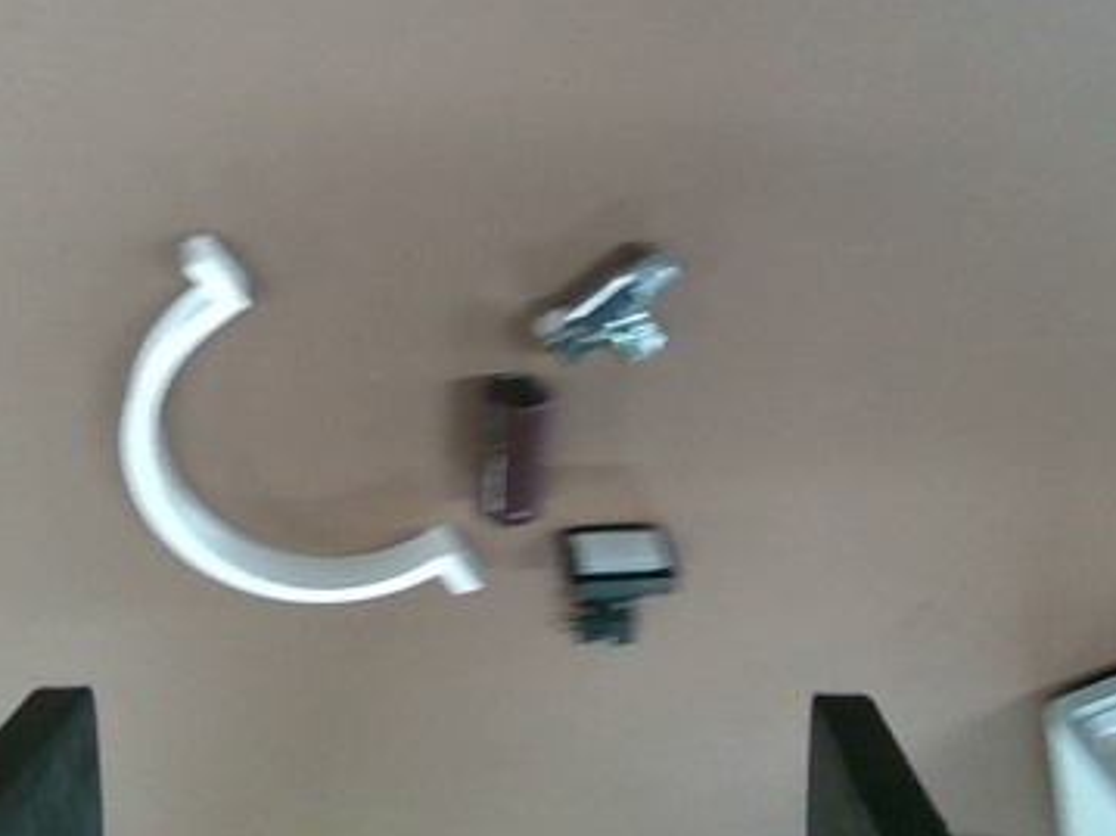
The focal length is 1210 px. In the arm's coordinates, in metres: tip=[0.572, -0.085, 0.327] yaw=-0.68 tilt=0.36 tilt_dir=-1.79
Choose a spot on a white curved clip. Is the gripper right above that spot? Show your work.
White curved clip: pixel (184, 523)
Going straight down, the gripper lands at: (355, 125)
Error right in the picture ~ -0.085 m
Error up in the picture ~ -0.167 m
Picture right, in the arm's axes = (cos(yaw), sin(yaw)) = (cos(-0.68), sin(-0.68)) = (0.778, -0.629)
Picture up, in the arm's axes = (-sin(yaw), cos(yaw)) = (0.629, 0.778)
Move = error right * picture right + error up * picture up = -0.085 * (0.778, -0.629) + (-0.167) * (0.629, 0.778) = (-0.171, -0.076) m
Target = tip + move = (0.572, -0.085) + (-0.171, -0.076) = (0.401, -0.161) m
Distance to move = sqrt((-0.171)**2 + (-0.076)**2) = 0.187 m
Lined up (within 0.02 m)? 0.187 >= 0.02, so no
